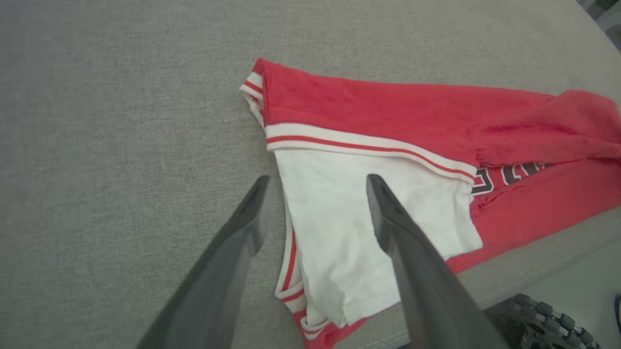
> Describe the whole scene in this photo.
A red and white piece of clothing with striped trim lies loosely folded on a flat grey surface. Two dark gripper fingers reach in from the bottom of the view. Past the edge of the surface, at the lower right, there is a black wheel-like object with a knobbly rim.
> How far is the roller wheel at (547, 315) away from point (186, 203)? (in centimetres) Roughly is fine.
61 cm
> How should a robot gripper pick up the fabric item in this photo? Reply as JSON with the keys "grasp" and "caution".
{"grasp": "Pinch a raised fold or a loose edge of the fabric between the two fingers and lift slowly.", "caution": "The cloth is soft and may unfold or drag as it is lifted, so avoid pulling sharply."}
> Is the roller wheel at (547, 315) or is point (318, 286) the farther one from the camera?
the roller wheel at (547, 315)
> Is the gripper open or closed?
The gripper is open.
